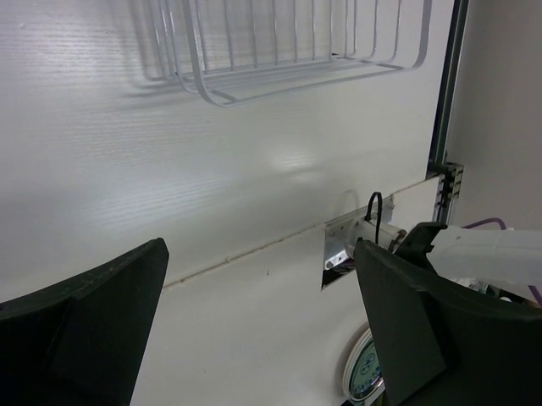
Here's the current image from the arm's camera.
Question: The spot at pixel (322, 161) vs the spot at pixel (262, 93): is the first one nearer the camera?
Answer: Nope.

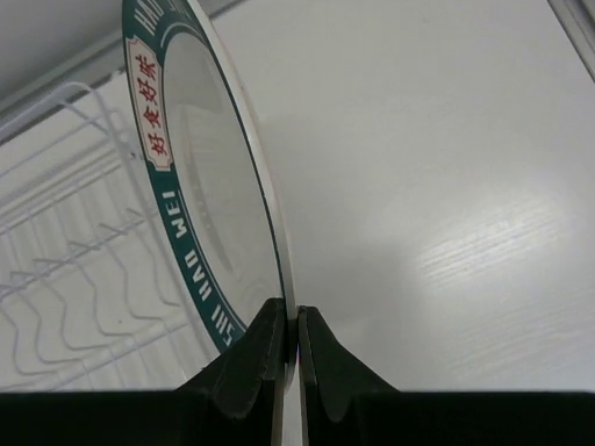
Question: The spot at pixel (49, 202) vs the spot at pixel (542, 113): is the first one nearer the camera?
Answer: Nope.

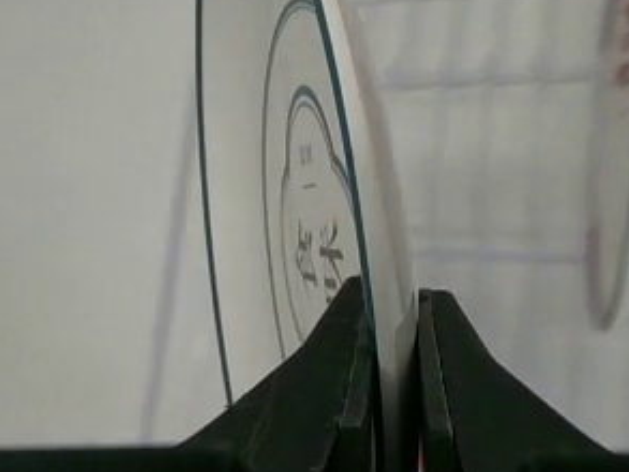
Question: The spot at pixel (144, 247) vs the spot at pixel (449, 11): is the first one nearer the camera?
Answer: Nope.

